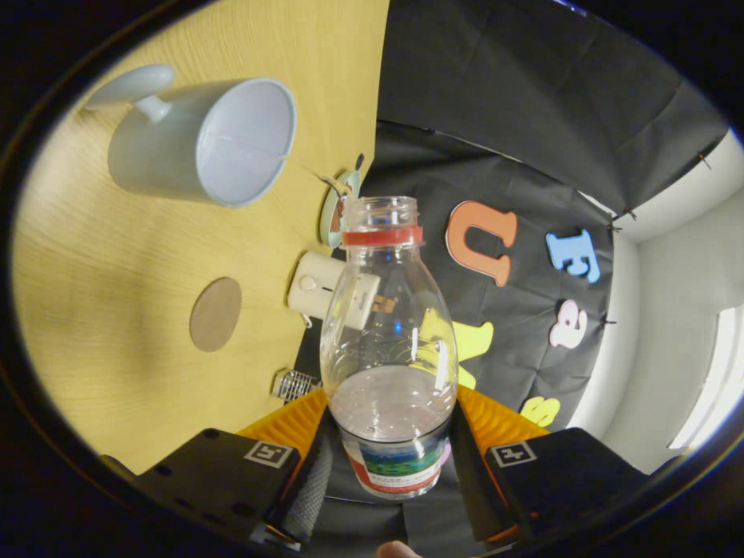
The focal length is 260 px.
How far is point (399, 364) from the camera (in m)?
0.095
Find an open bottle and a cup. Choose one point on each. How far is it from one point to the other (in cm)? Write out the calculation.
Open bottle: pixel (389, 343), depth ≈ 9.5 cm
Cup: pixel (204, 144), depth ≈ 8.0 cm
Offset in the image plane ≈ 13.0 cm
Depth offset = 9.5 - 8.0 = 1.5 cm
Straight-line distance = √(offset in the image plane² + depth offset²) = √(13.0² + 1.5²) = 13.1 cm
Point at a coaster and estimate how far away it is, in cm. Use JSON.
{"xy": [215, 313], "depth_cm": 29.5}
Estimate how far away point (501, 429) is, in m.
0.086
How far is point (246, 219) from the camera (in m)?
0.306
